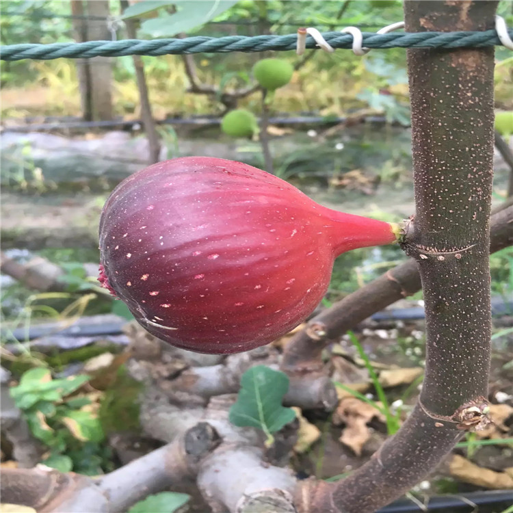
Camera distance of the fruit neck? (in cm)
21.1 cm.

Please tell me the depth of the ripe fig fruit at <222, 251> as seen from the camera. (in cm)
19.6 cm.

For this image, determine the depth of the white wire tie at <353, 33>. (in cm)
20.9 cm.

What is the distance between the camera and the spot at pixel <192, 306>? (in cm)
19.9 cm.

